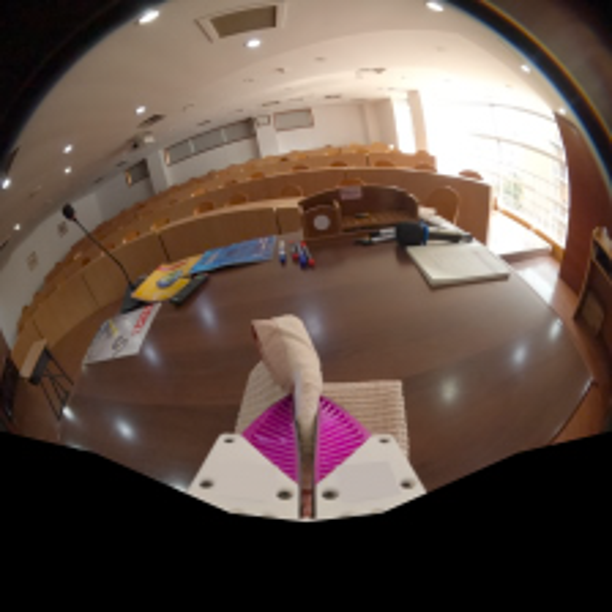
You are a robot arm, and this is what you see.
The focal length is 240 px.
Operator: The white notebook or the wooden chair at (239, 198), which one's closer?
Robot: white notebook
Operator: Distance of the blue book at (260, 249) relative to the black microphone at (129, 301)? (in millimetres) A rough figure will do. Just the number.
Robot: 479
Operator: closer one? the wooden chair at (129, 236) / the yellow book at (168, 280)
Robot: yellow book
